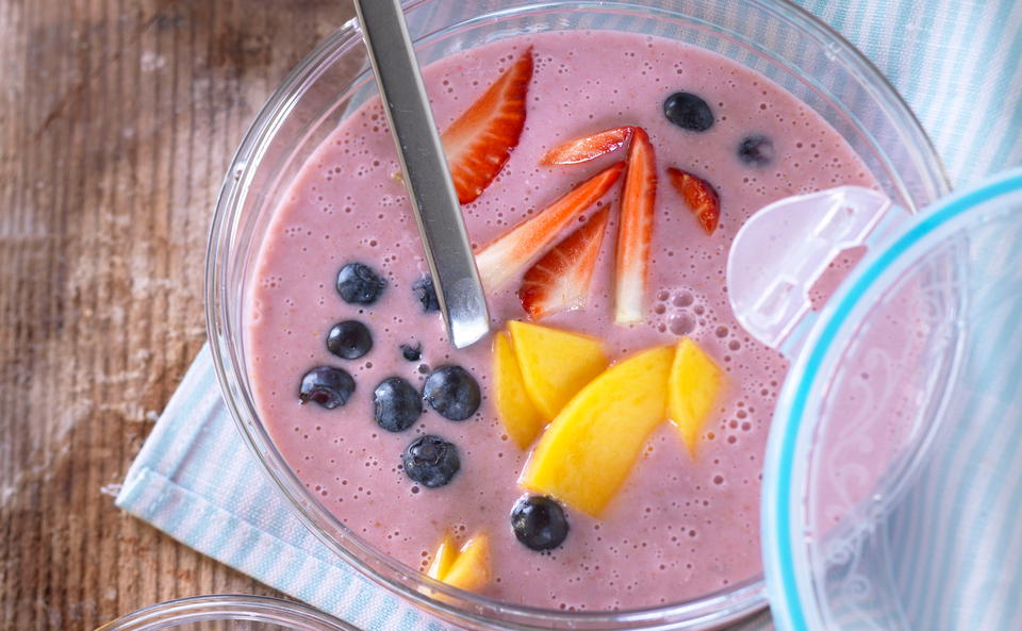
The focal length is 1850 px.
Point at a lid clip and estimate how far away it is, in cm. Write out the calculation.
Position in the image: (795, 259)
Opposite edges: (742, 325), (853, 186)
Size in pixels = √((853 - 742)² + (325 - 186)²) = 178 px
Actual size ≈ 3.7 cm
Depth = focal length × actual size / size in pixels = 1850 × 3.7 / 178 = 38.5 cm
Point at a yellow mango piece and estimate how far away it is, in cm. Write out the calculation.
Position in the image: (600, 433)
Opposite edges: (551, 495), (671, 348)
Size in pixels = √((671 - 551)² + (495 - 348)²) = 190 px
Actual size ≈ 4.0 cm
Depth = focal length × actual size / size in pixels = 1850 × 4.0 / 190 = 38.9 cm
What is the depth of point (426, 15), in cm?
43.1
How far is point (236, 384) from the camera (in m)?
0.405
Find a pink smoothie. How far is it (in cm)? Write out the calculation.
Position in the image: (685, 296)
Opposite edges: (374, 543), (731, 66)
Size in pixels = √((731 - 374)² + (543 - 66)²) = 596 px
Actual size ≈ 13.0 cm
Depth = focal length × actual size / size in pixels = 1850 × 13.0 / 596 = 40.4 cm
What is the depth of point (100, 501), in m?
0.449
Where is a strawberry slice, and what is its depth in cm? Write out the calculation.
Position in the image: (636, 230)
Opposite edges: (627, 321), (644, 130)
Size in pixels = √((644 - 627)² + (321 - 130)²) = 192 px
Actual size ≈ 4.1 cm
Depth = focal length × actual size / size in pixels = 1850 × 4.1 / 192 = 39.5 cm
